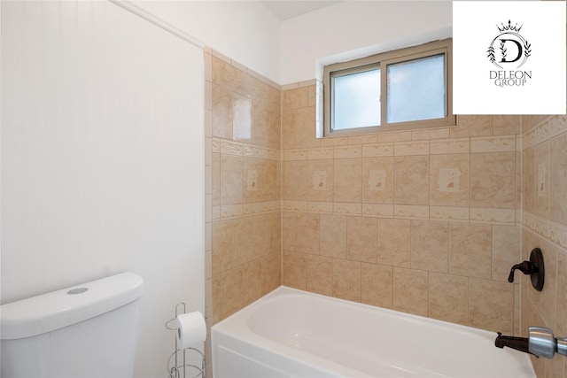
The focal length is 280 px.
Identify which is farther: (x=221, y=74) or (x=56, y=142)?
(x=221, y=74)

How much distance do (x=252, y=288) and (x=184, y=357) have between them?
644 mm

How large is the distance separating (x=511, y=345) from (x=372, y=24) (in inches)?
72.8

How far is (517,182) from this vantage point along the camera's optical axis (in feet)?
4.77

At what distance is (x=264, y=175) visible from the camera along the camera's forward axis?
1994 millimetres

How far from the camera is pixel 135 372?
1191mm

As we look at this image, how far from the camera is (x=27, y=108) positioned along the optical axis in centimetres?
89

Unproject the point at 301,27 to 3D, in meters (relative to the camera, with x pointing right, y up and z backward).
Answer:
(0.14, 1.22, -2.08)

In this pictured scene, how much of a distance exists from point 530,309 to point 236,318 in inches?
59.4

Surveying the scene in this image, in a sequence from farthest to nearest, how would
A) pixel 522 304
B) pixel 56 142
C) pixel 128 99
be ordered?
pixel 522 304 → pixel 128 99 → pixel 56 142

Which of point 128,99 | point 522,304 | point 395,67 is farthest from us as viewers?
point 395,67

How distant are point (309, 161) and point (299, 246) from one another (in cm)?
66

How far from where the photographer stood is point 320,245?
2.05 meters

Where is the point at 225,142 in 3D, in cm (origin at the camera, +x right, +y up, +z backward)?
(-35, 28, -165)

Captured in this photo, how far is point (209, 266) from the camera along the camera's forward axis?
61.4 inches

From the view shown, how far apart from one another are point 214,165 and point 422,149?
1245 millimetres

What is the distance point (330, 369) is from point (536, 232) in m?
1.08

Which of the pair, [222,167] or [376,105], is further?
[376,105]

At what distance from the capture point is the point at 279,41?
2.15m

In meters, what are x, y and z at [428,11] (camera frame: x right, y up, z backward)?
(0.87, 1.06, -1.65)

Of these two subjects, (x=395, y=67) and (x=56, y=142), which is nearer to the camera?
(x=56, y=142)

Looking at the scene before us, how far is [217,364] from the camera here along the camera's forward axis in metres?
1.58

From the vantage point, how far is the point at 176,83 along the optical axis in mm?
1362
